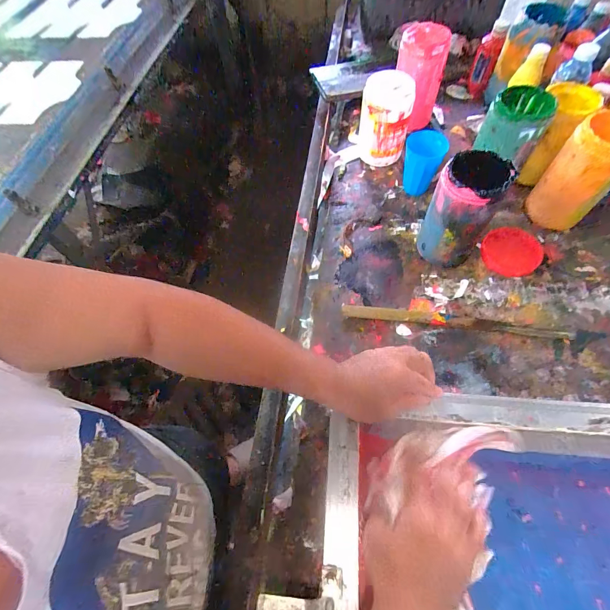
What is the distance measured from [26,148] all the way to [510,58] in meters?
1.241

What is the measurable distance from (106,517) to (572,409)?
1.750 feet

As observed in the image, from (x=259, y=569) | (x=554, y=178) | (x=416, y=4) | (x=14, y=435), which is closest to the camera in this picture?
(x=14, y=435)

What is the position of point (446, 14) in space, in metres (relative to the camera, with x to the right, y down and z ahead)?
(0.494, -1.015, 1.126)

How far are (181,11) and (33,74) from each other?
569 mm

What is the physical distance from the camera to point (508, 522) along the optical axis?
390 millimetres

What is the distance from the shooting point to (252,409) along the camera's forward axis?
0.475m

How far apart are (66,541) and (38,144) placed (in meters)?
1.087

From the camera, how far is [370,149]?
689 millimetres

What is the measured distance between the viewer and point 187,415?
0.452m

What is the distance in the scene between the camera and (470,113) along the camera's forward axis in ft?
2.549

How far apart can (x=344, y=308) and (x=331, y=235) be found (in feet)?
0.565

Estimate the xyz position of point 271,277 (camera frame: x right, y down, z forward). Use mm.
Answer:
(-188, -156, 1837)

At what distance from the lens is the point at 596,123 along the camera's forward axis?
1.537 feet

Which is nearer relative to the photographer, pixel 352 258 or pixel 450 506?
pixel 450 506

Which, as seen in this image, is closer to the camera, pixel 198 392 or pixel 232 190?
pixel 198 392

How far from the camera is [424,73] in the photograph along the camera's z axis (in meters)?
0.645

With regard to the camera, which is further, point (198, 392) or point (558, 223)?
point (558, 223)

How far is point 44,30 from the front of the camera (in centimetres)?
158.9

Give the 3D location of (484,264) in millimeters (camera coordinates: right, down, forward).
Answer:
(318, -72, 570)

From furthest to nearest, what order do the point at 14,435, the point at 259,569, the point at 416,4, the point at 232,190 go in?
the point at 232,190 > the point at 416,4 > the point at 259,569 > the point at 14,435

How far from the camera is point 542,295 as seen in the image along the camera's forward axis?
535mm

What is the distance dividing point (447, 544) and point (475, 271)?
408mm
